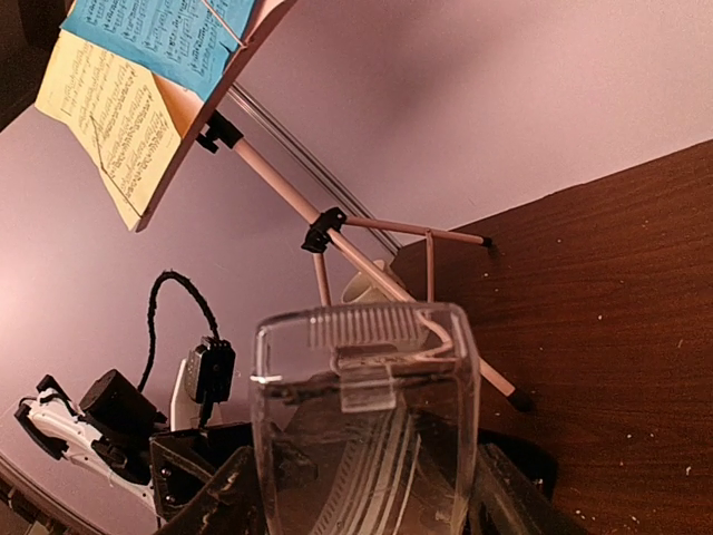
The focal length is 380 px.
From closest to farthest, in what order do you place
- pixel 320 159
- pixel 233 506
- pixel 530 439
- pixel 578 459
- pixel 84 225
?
pixel 233 506
pixel 578 459
pixel 530 439
pixel 84 225
pixel 320 159

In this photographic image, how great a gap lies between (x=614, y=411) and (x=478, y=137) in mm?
509

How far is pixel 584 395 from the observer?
1.034 feet

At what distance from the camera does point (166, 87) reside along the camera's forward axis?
1.194 feet

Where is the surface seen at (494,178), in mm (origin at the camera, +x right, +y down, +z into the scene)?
(252, -163, 679)

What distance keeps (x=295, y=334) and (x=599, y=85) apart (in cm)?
58.0

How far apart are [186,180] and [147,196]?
1.242 feet

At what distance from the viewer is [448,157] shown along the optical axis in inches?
27.82

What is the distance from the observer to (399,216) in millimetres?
929

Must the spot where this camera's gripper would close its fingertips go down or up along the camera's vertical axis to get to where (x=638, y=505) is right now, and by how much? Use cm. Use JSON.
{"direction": "down", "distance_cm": 13.2}

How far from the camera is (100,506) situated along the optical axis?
55.0 centimetres

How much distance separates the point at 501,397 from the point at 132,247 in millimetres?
738

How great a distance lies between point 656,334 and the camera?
0.949ft

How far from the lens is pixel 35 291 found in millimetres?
576

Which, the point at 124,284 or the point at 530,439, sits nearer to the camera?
the point at 530,439

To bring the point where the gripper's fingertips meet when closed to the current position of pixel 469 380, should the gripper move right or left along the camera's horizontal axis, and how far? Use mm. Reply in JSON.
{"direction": "right", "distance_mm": 18}

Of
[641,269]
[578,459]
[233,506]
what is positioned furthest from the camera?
[641,269]

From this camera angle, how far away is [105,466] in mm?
417

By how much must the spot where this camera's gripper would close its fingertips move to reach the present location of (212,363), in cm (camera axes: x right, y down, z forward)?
(-12.2, 2.6, 19.1)

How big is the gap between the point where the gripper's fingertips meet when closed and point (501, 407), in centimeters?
35.1

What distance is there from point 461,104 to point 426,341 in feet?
2.075

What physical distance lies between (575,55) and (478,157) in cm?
27.5

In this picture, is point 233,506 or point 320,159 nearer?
point 233,506

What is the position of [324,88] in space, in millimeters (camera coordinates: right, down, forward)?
(-78, -374, 745)

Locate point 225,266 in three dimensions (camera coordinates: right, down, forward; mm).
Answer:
(-301, 5, 804)

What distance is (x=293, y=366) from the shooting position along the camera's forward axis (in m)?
0.064

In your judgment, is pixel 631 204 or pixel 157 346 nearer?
pixel 631 204
